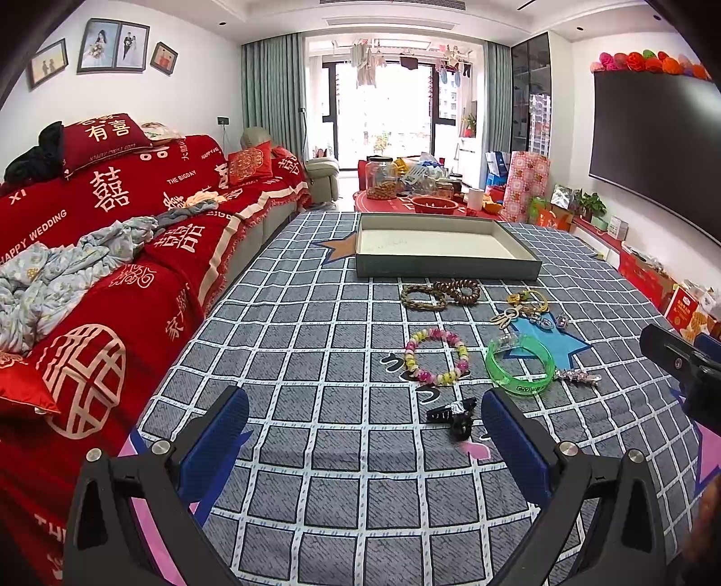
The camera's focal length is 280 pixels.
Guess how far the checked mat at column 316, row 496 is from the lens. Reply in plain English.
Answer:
I'd estimate 0.15 meters.
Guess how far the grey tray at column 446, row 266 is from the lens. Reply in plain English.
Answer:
I'd estimate 0.37 meters.
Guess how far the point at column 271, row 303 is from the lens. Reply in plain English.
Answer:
I'd estimate 0.34 meters.
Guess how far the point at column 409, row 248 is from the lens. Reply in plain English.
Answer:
I'd estimate 0.46 meters.
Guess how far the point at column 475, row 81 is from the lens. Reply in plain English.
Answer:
I'd estimate 3.02 meters.
